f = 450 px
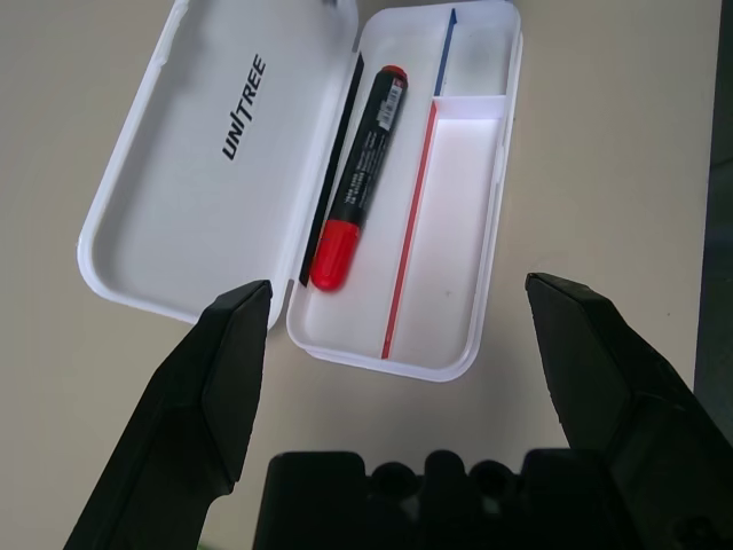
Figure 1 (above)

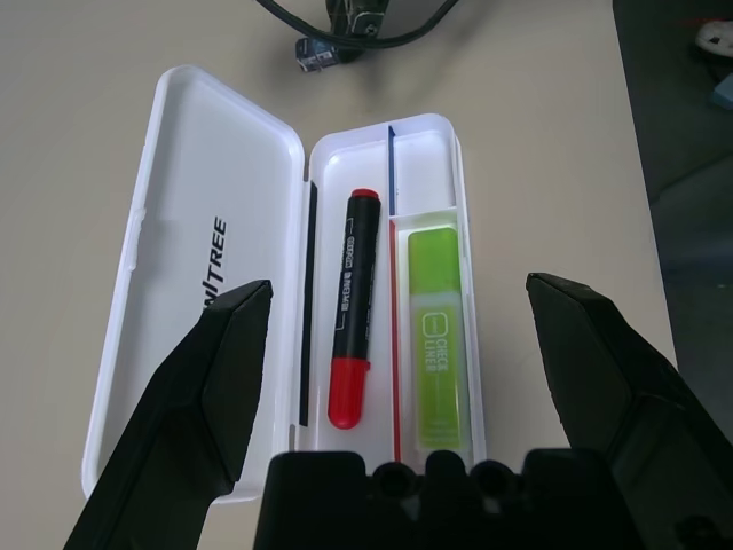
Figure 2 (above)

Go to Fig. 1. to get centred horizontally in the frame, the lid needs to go right.
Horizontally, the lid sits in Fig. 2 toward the left.
